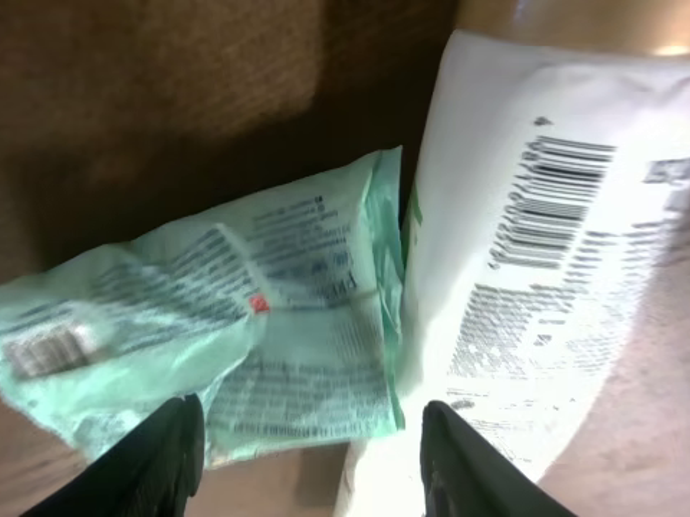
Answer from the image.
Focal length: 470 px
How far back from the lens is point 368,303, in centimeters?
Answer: About 11.4 centimeters.
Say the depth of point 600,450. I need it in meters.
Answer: About 0.190 meters.
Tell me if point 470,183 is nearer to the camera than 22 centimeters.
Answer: Yes.
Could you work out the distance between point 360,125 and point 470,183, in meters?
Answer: About 0.043 meters.
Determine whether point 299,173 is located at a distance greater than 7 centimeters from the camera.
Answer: Yes.
